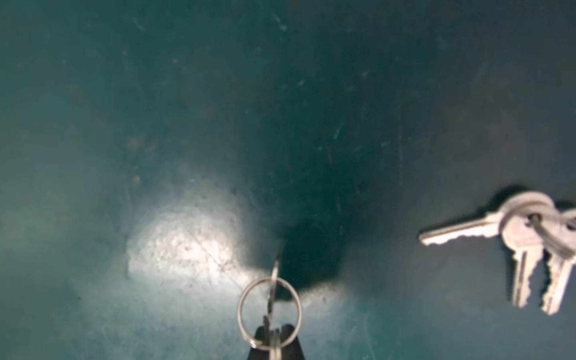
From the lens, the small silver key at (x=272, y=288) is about 10 centimeters away.
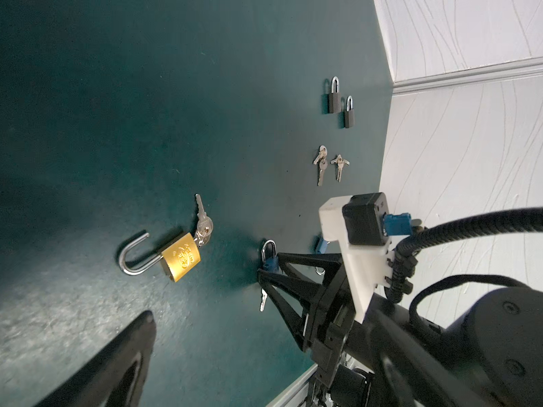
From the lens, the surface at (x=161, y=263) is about 16 centimeters away.
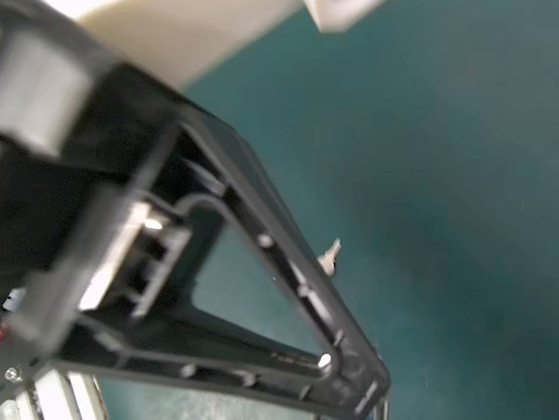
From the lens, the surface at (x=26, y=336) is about 9 centimeters away.
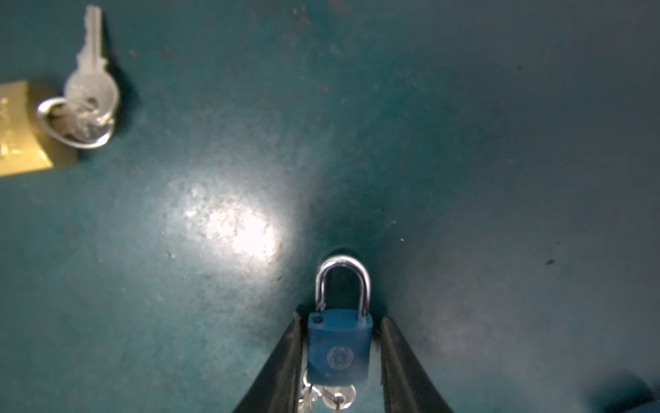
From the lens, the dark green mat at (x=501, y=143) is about 8 centimeters away.
